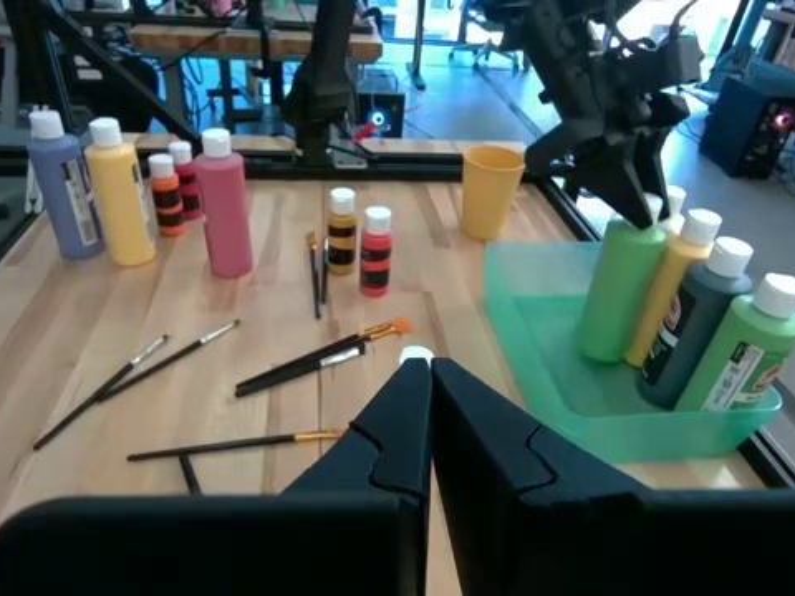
**Question:** Suppose you skip the white cap seen at [782, 290] except when it is nearer the camera than the yellow bottle seen at [123, 209]. Do you skip the white cap seen at [782, 290]?
**Answer:** no

**Question:** Drawing a vertical line through the white cap seen at [782, 290], how many of the blue bottle seen at [53, 148] and the white cap seen at [782, 290] lie strictly to its right in the picture: one or none?
**Answer:** none

**Question:** If a sheet slid horizontally across the camera's lens and covered the yellow bottle seen at [123, 209] before the white cap seen at [782, 290], which side did it come in from, right or left?
**Answer:** left

**Question:** If this photo were rotated 90 degrees counterclockwise, would the green paint bottle seen at [761, 328] be above or below the yellow bottle seen at [123, 209]?
**Answer:** above

